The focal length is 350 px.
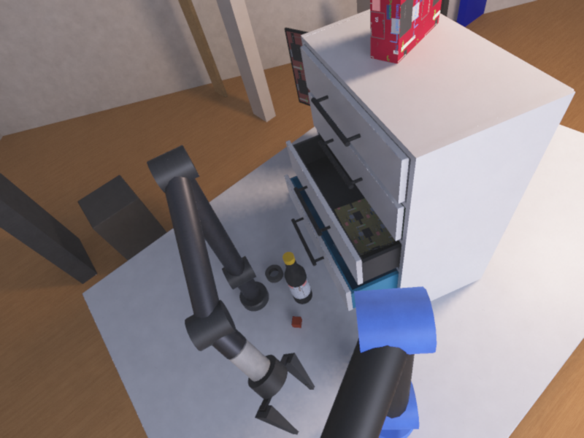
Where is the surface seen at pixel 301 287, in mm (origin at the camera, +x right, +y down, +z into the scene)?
(25, 192, 979)

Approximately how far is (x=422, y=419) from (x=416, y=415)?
0.498 ft

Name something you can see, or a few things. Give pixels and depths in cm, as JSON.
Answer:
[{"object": "bottle", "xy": [296, 279], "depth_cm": 94.7}]

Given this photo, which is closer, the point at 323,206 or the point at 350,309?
the point at 323,206

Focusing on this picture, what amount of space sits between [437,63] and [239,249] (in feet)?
2.749

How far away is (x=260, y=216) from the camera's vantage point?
4.267ft

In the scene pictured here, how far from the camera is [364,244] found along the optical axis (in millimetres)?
840

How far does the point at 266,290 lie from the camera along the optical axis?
1.076 metres

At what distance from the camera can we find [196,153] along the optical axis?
276.8cm

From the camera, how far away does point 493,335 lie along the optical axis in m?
0.911

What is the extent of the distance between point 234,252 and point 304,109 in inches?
86.84

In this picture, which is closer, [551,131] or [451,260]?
[551,131]

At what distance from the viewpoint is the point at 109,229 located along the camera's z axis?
6.133ft

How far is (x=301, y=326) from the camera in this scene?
1.015 meters

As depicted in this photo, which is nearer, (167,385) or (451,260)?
(451,260)

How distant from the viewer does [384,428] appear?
735 millimetres

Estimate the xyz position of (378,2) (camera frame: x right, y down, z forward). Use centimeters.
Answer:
(14.8, -37.0, 60.0)

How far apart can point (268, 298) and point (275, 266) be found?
0.111 m
